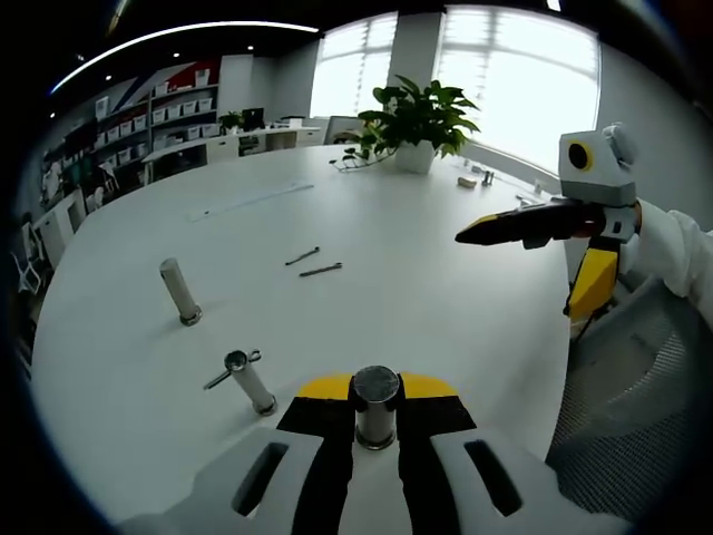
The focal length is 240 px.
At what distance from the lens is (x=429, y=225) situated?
413mm

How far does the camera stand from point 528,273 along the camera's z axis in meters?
0.330

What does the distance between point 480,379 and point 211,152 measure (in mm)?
3012

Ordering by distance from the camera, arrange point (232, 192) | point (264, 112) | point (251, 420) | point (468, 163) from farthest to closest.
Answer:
point (264, 112) > point (468, 163) > point (232, 192) > point (251, 420)

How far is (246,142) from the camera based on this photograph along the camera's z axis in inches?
129.06

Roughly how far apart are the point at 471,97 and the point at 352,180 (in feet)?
7.339

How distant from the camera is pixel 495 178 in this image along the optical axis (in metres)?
1.123

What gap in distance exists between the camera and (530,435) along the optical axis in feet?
0.417

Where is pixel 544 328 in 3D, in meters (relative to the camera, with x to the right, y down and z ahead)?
(0.214, 0.069, 0.231)

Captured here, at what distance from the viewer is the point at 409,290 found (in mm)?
261

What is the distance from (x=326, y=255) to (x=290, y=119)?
3.916 metres

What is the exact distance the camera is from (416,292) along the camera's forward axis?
0.848 ft

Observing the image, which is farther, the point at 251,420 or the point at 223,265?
the point at 223,265

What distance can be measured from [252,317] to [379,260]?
0.555 feet

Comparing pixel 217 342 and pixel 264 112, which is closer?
pixel 217 342

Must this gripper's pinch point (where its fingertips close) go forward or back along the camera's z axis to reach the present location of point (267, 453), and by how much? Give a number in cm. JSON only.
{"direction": "back", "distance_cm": 6.6}

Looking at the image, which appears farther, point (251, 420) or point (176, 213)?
point (176, 213)

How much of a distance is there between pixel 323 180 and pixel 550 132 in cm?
224.0

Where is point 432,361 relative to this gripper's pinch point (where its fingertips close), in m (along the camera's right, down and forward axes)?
(0.049, 0.018, 0.072)

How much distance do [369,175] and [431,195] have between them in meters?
0.201

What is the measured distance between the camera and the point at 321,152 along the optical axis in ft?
3.123

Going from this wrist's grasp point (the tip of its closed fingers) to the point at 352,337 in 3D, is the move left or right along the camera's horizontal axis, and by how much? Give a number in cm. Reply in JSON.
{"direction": "left", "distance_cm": 2.0}

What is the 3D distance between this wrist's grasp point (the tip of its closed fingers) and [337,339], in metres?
0.087

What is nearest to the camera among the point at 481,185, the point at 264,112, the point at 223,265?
the point at 223,265

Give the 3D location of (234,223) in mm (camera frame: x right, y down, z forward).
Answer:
(-227, -81, 338)

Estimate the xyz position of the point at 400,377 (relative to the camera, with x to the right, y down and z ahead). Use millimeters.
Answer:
(13, 49, 102)

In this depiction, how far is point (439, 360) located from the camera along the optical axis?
0.621ft
